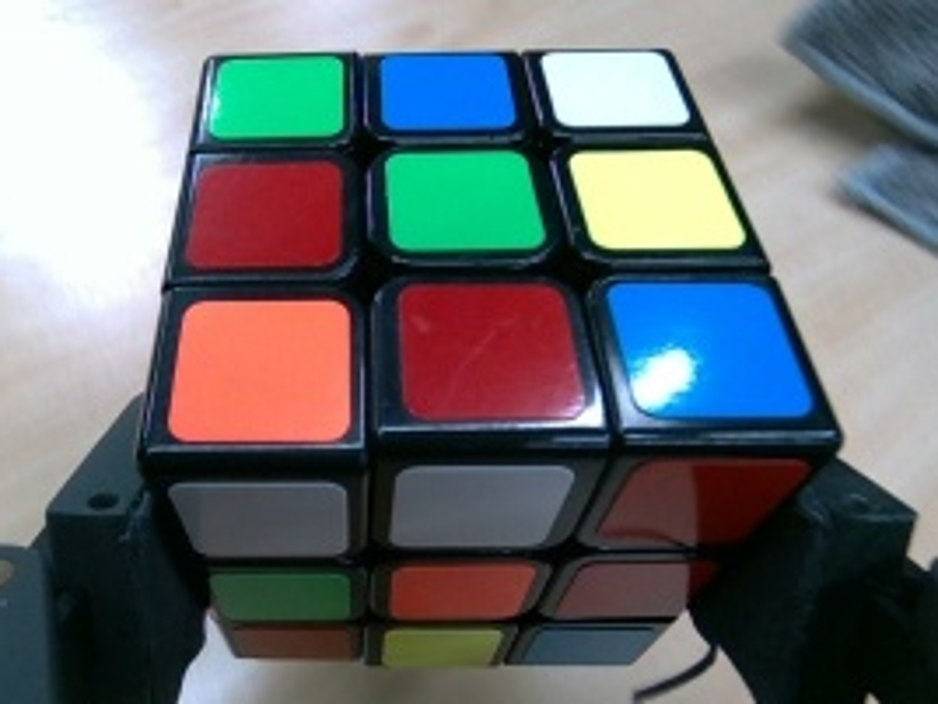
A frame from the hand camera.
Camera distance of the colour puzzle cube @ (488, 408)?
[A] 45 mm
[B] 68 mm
B
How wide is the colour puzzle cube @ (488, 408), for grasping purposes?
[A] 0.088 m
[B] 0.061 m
B
